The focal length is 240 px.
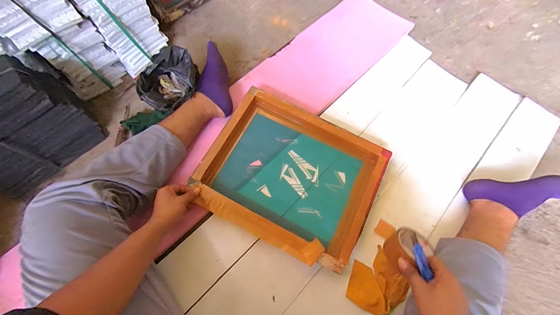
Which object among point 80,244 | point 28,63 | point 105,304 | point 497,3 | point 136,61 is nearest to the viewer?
point 105,304

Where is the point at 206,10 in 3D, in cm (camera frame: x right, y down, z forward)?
(-27.5, -54.7, 88.2)

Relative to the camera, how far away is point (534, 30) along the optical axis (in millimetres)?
831

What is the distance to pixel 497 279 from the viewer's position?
482 mm

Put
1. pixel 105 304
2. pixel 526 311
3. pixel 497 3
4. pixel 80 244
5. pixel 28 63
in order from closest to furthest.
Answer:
pixel 105 304
pixel 80 244
pixel 526 311
pixel 28 63
pixel 497 3

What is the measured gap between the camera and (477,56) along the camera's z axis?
0.819 m

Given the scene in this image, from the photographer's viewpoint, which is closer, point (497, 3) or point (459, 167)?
point (459, 167)

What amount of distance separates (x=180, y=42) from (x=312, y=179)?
66.8 centimetres

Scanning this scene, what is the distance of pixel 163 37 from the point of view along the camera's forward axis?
78.9cm

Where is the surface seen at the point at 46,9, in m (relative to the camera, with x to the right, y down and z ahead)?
(-0.525, -0.333, 0.532)

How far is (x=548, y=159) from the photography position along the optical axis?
2.206ft

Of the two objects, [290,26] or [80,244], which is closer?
[80,244]

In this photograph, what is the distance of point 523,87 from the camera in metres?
0.775

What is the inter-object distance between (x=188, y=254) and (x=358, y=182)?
47.9 centimetres

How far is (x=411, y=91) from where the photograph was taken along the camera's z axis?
30.15 inches

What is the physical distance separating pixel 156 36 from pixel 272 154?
1.792 feet

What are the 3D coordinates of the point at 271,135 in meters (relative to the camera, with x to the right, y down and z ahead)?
(-0.026, -0.066, 0.707)

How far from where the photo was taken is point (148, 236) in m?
0.488

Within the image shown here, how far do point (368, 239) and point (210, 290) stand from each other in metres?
0.412

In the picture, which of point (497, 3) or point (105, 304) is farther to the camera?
point (497, 3)

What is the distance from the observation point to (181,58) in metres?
0.646

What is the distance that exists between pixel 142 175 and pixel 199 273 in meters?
0.273

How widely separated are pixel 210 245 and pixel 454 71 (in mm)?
956
